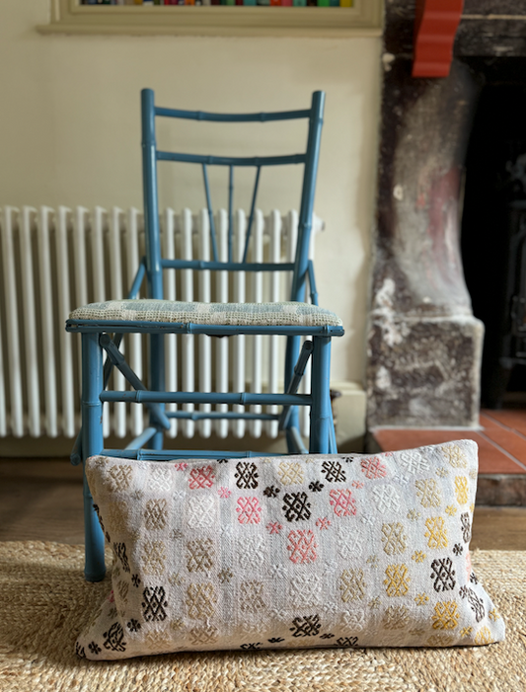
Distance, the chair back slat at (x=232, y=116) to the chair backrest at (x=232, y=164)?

Approx. 0.10 m.

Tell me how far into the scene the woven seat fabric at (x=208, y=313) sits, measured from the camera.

Approx. 1.01 m.

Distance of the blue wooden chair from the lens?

Approx. 1.01 m.

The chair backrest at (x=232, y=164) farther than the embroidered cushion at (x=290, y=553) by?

Approx. 0.53 m.

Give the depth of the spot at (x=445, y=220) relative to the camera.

Approx. 1.77 m.

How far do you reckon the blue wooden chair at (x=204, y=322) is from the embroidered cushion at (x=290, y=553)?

Approx. 0.35 m.

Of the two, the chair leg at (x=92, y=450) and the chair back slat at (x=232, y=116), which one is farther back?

The chair back slat.

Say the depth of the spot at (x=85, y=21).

Approx. 1.66 m.

